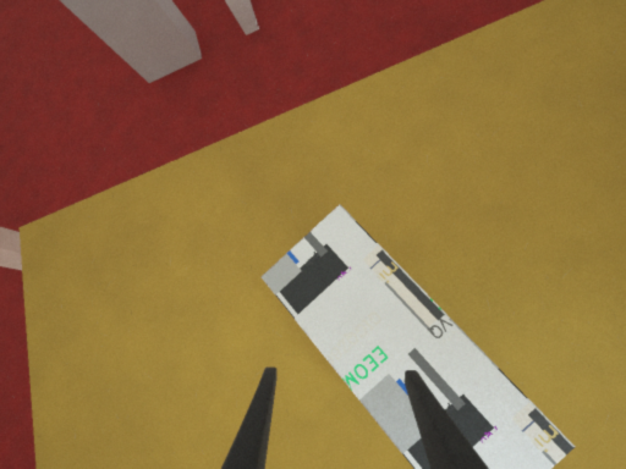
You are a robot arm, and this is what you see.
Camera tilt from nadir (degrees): 21°
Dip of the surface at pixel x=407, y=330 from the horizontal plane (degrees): 0°
